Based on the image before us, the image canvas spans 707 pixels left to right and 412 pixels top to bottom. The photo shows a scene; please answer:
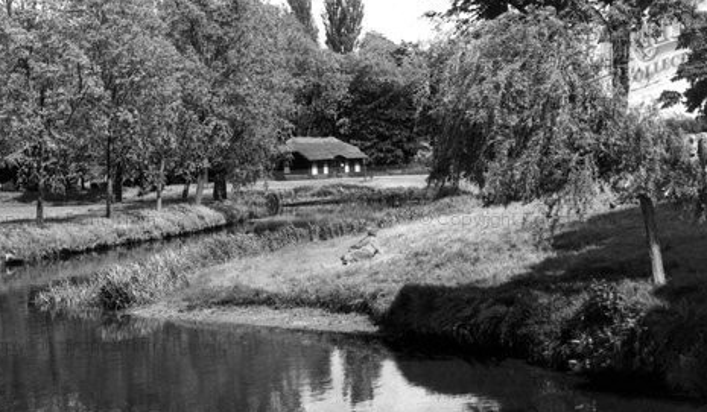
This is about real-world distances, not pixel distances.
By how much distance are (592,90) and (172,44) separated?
5023 centimetres

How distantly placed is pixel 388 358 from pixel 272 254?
46.7 feet

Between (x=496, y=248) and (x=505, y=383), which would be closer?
(x=505, y=383)

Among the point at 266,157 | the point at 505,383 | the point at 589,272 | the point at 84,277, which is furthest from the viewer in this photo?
the point at 266,157

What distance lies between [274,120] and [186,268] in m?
36.5

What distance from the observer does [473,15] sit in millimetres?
43273

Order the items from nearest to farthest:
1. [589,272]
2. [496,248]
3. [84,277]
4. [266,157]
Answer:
[589,272] < [496,248] < [84,277] < [266,157]

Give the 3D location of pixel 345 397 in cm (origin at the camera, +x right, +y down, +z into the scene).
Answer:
(-17, 419, 1992)

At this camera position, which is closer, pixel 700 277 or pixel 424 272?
pixel 700 277

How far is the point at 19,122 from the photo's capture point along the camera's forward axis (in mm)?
53383

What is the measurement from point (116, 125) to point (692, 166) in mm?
47203

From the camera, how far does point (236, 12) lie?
68.9m

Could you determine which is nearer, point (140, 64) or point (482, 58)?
point (482, 58)

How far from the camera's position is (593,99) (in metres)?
20.2

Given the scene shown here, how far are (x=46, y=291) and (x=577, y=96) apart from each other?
934 inches

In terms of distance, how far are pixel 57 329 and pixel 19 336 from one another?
4.33 ft

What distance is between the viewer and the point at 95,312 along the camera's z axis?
104 ft

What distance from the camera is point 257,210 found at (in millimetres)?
70556

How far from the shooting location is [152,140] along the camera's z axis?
2480 inches

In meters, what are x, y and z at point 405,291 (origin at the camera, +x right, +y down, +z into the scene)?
(1.54, 2.54, 27.33)

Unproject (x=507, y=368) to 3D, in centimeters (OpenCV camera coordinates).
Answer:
(358, 380, 2145)

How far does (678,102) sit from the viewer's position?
21.9 m

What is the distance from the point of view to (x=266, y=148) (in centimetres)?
7054
